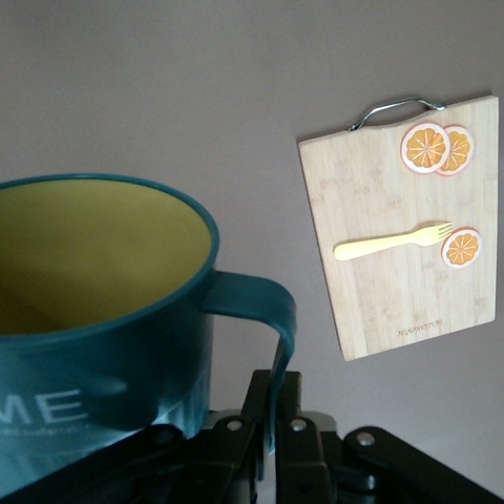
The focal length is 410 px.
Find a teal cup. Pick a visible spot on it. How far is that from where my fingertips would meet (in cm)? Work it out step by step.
Where the fingertips would meet: at (275, 410), depth ≈ 16.4 cm
Teal cup: at (93, 289), depth ≈ 15.0 cm
Ahead = object depth − fingertip depth = 15.0 − 16.4 = -1.4 cm
Right of the fingertips ≈ -6.6 cm
Down from the fingertips ≈ -5.0 cm
Total distance = √(ahead² + right² + down²) = √((-1.4)² + (-6.6)² + (-5.0)²) = 8.4 cm
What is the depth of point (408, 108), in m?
0.468
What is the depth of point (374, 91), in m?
0.458
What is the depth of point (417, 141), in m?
0.469
